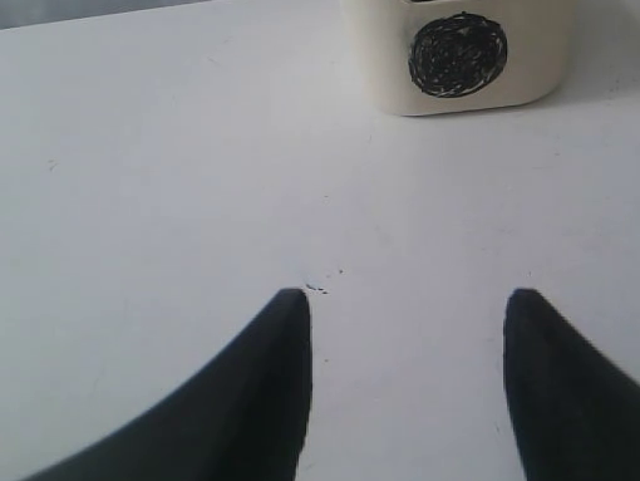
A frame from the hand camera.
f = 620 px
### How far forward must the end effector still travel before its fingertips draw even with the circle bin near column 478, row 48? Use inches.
12.1 inches along the approach axis.

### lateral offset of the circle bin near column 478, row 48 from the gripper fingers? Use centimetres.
I'd say 5.0 centimetres right.

